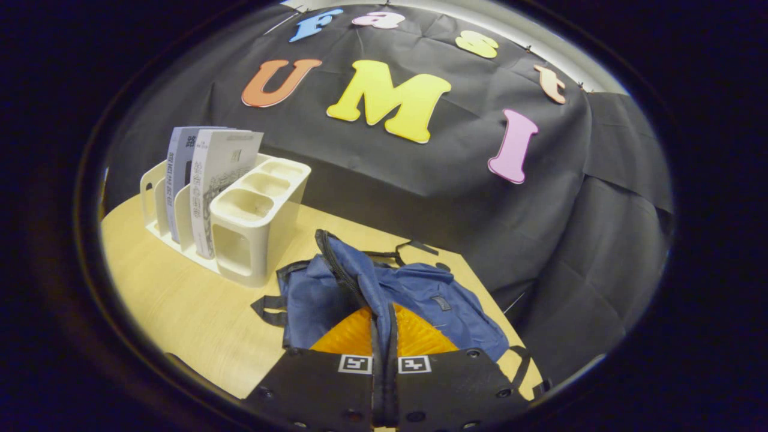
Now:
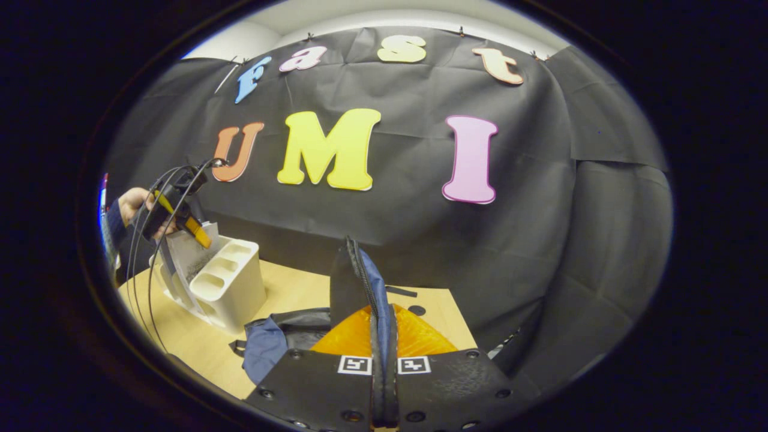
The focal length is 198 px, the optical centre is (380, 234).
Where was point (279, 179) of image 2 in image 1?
[329, 112]
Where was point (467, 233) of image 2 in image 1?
[494, 204]
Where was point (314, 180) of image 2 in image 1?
[371, 121]
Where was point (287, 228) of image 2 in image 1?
[324, 163]
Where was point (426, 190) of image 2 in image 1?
[475, 158]
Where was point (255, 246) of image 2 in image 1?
[307, 168]
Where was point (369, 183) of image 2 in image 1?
[426, 138]
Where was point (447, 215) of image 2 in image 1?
[484, 185]
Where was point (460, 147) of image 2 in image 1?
[509, 134]
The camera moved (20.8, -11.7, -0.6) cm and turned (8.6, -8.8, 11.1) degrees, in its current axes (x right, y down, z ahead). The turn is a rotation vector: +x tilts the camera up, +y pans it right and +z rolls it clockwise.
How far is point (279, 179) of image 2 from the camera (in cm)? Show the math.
Same point in image 1: (329, 112)
Lens distortion: too large to triangulate
Estimated depth ≈ 63.8 cm
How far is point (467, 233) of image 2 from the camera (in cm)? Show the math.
Same point in image 1: (494, 204)
Lens distortion: too large to triangulate
Estimated depth ≈ 57.5 cm
